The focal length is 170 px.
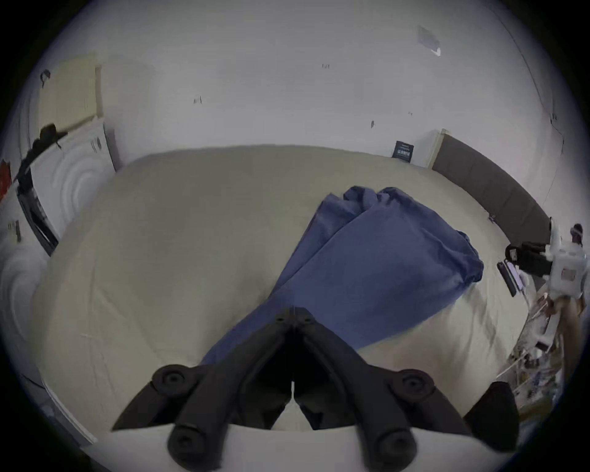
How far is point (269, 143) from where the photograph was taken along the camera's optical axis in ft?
2.815

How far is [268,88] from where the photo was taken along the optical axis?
649 mm

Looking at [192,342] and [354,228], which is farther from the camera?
[354,228]

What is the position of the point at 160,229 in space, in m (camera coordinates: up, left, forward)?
(0.016, 0.297, 0.309)

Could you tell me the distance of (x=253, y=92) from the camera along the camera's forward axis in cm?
65.3

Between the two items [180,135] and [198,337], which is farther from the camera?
[180,135]

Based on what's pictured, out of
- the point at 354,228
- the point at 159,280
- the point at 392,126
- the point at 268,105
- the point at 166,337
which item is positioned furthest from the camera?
the point at 392,126

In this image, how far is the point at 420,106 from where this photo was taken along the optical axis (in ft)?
2.406

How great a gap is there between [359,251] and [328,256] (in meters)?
0.059

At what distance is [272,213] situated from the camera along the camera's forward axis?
0.379 meters

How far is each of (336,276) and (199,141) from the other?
3.196ft

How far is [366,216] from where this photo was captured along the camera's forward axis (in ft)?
1.149

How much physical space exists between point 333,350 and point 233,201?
0.397 meters

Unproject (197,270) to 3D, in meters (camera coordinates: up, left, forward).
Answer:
(-0.056, 0.161, 0.255)

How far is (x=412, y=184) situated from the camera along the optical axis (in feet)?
2.077

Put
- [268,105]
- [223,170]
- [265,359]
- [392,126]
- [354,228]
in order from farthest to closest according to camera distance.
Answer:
[392,126]
[268,105]
[223,170]
[354,228]
[265,359]

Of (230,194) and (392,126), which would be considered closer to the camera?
(230,194)

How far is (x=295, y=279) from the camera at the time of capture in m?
0.248

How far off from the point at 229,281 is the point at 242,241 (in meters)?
0.086

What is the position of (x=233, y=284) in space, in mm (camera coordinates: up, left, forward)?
(-72, 94, 248)

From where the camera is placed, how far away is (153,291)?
21.3 centimetres

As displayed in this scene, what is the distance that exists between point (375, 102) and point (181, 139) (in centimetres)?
111.5

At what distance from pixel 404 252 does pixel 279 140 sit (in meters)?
0.843
